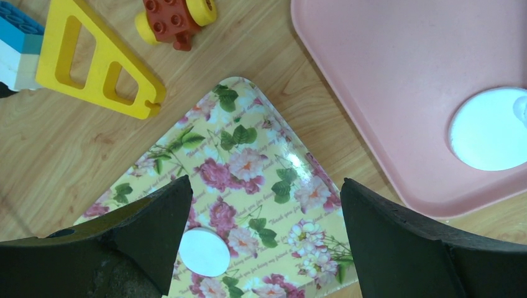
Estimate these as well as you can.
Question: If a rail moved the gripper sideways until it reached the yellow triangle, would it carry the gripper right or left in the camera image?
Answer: Left

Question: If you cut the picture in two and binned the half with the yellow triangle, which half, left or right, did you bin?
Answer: Left

